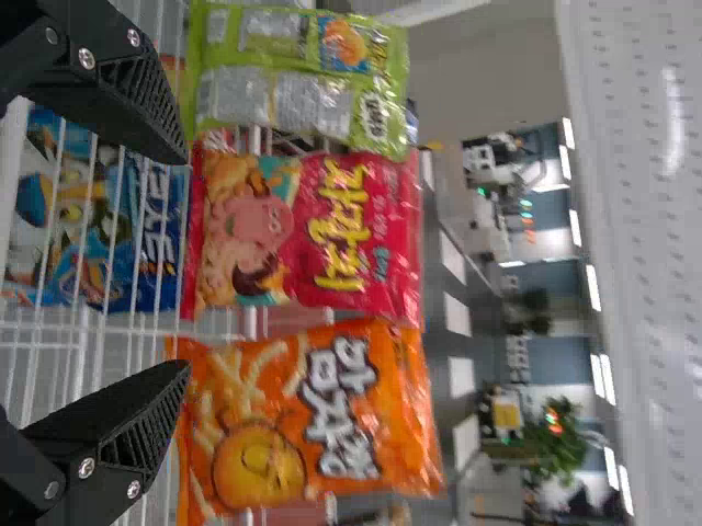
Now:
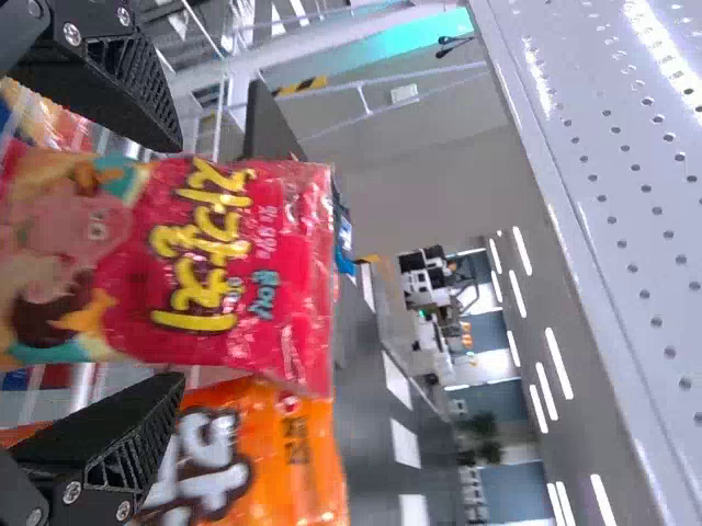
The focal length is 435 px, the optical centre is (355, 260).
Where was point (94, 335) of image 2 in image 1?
[281, 291]
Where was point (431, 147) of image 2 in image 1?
[506, 29]
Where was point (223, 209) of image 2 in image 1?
[350, 204]
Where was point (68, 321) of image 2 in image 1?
[265, 282]
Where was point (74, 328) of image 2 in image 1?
[268, 286]
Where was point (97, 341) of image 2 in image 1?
[282, 294]
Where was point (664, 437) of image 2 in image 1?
[628, 370]
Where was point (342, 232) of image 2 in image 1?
[409, 128]
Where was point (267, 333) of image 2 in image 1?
[383, 290]
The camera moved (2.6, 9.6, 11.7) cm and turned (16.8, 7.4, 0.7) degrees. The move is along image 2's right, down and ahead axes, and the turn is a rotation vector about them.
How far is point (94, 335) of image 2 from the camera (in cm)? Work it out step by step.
Same point in image 1: (281, 291)
Lens distortion: small
With the camera's turn undone = (281, 291) rotated by (-16.8, -7.4, -0.7) degrees = (215, 431)
Disparity in x = 215 − 94 = 121 px
Pixels from centre = 215 − 355 = -140 px
Depth = (focal length × move right − pixels from centre × move ahead) ÷ disparity = (435 × 2.6 − (-140) × 11.7) ÷ 121 = (1131 − (-1638)) ÷ 121 = 2769 ÷ 121 = 22.9 cm
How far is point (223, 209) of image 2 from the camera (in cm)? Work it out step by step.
Same point in image 1: (350, 204)
Lens distortion: small
With the camera's turn undone = (350, 204) rotated by (-16.8, -7.4, -0.7) degrees = (293, 333)
Disparity in y = 333 − 209 = 124 px
Pixels from centre = 333 − 260 = 73 px
Depth = (focal length × move down − pixels from centre × move ahead) ÷ disparity = (435 × 9.6 − 73 × 11.7) ÷ 124 = (4176 − 854.1) ÷ 124 = 3321.9 ÷ 124 = 26.8 cm
